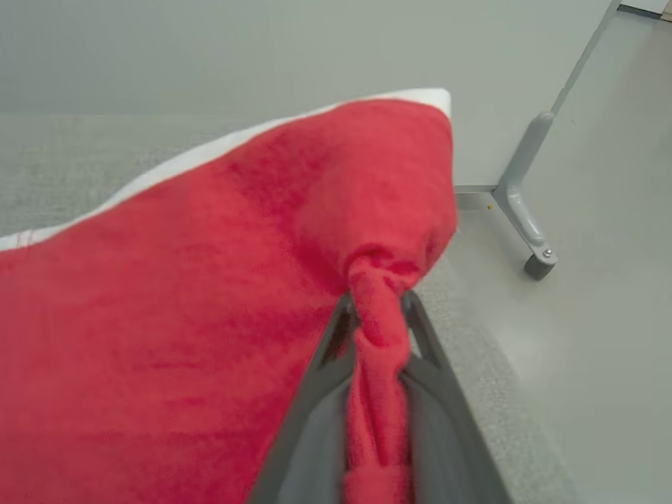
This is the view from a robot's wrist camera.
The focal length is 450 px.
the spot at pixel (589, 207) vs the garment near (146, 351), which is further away the spot at pixel (589, 207)
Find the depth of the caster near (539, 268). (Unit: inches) 32.1 inches
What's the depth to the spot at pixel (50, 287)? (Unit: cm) 14.2 centimetres
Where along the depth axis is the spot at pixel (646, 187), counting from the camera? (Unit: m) 1.223 metres
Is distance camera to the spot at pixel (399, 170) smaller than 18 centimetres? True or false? true
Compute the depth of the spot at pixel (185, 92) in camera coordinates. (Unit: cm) 59.4 centimetres
